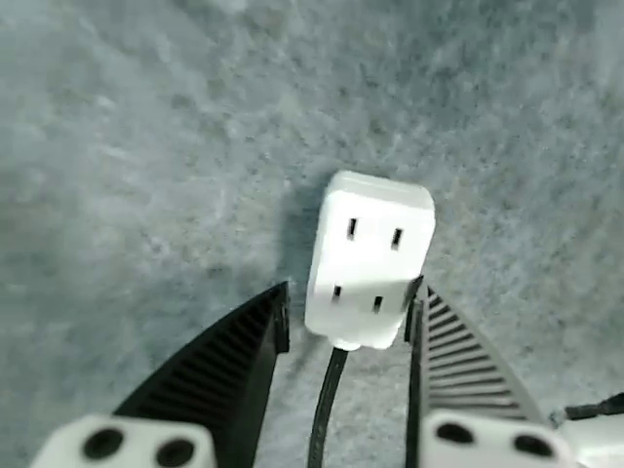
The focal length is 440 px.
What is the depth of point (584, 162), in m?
0.132
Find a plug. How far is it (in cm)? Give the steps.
Location: (375, 221)
Endpoints: (313, 253), (419, 275)
Span in the image = √((419 − 313)² + (275 − 253)²) = 108 px
True span ≈ 3.0 cm
Depth = focal length × true span ÷ span in the image = 440 × 3.0 ÷ 108 = 12.2 cm
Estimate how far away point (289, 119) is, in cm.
11.7
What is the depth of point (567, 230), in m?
0.144
